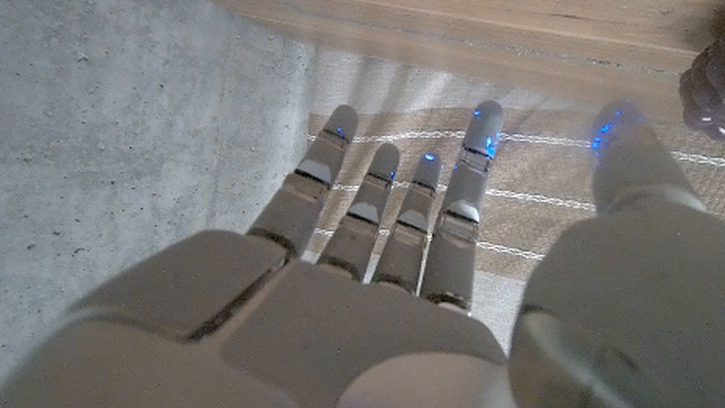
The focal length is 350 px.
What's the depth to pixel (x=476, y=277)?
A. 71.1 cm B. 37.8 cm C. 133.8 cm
A.
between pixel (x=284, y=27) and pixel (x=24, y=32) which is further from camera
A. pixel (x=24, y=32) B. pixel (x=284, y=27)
B.
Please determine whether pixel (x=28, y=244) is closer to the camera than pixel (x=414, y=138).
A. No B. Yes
B.
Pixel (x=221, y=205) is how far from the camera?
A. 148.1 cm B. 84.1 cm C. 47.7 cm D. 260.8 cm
B.
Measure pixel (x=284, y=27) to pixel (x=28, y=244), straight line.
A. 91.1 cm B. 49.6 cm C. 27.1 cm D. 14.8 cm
B.
